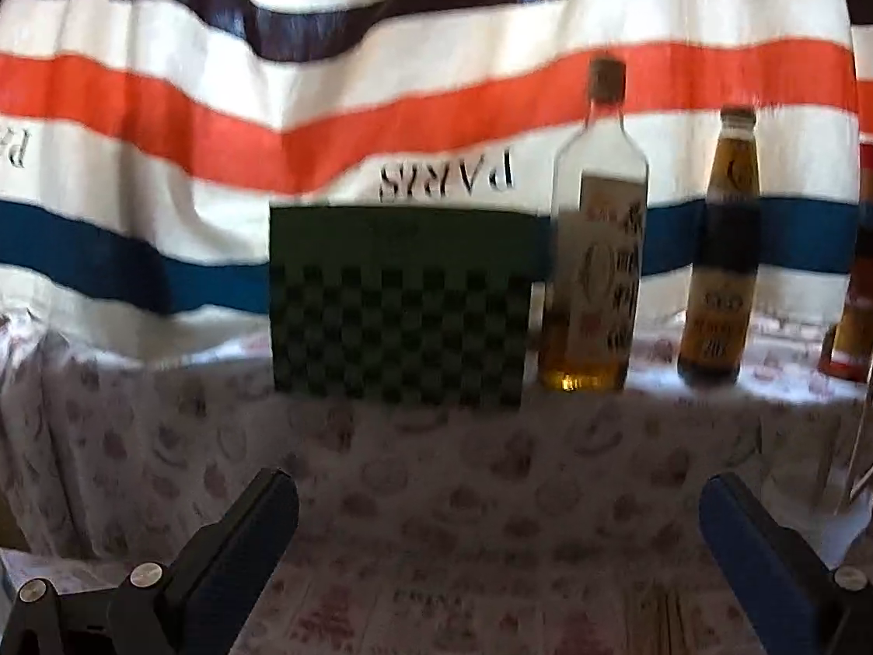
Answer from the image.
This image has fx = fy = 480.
Input: which way does the patterned cloth at (210,17) move in the image to get to the green checkered board at (417,337), up or down?
Output: down
Input: in this photo, which way does the green checkered board at (417,337) have to slide to end up at the patterned cloth at (210,17): right or left?
Output: left
Input: Can you confirm whether the green checkered board at (417,337) is narrower than 43 mm? True or false?
Output: false
